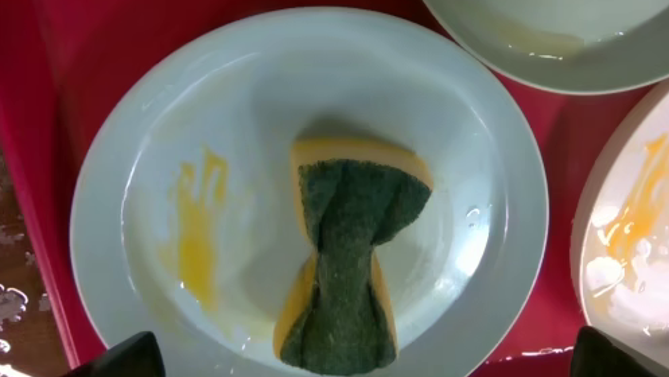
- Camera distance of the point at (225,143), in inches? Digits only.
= 6.8
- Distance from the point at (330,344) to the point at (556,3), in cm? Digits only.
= 16.3
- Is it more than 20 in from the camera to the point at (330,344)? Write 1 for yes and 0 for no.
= 0
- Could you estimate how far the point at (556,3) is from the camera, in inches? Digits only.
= 6.7
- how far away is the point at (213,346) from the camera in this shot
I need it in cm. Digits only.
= 20.4
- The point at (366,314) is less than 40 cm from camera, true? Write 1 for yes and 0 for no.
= 1
